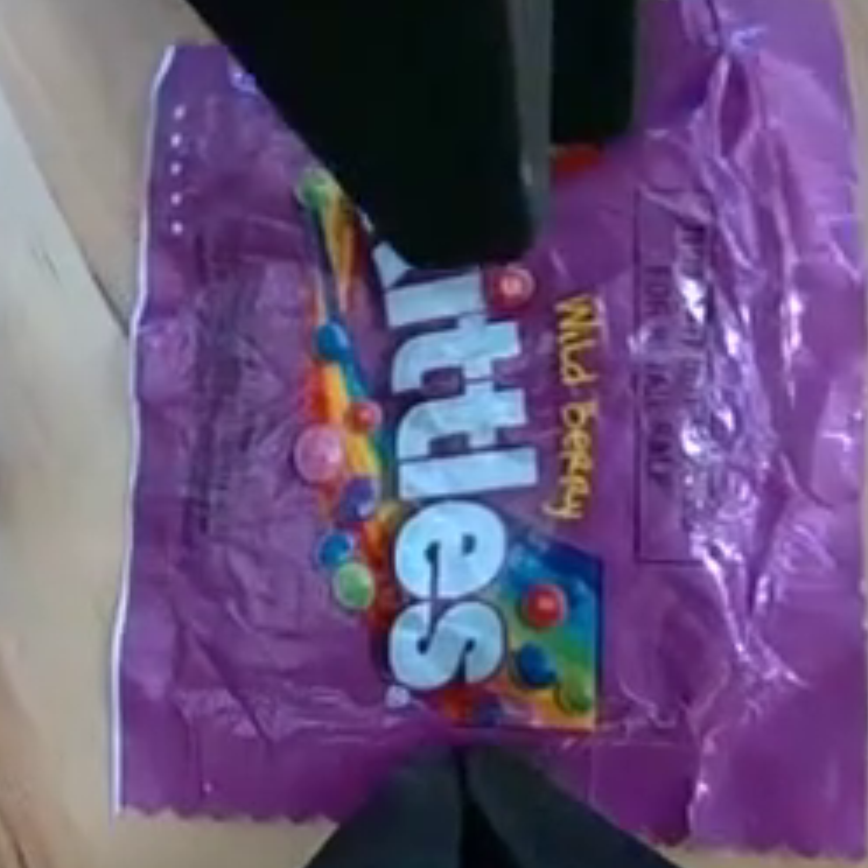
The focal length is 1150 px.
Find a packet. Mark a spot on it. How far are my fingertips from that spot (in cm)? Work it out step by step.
Where the fingertips would meet: at (463, 789), depth ≈ 10.9 cm
Packet: at (498, 488), depth ≈ 10.9 cm
Ahead = object depth - fingertip depth = 10.9 - 10.9 = 0.0 cm
Right of the fingertips ≈ 0.3 cm
Down from the fingertips ≈ -2.9 cm
Distance = √(ahead² + right² + down²) = √(0.0² + 0.3² + (-2.9)²) = 2.9 cm
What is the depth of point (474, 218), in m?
0.094
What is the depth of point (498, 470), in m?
0.109
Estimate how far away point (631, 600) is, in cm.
10.6
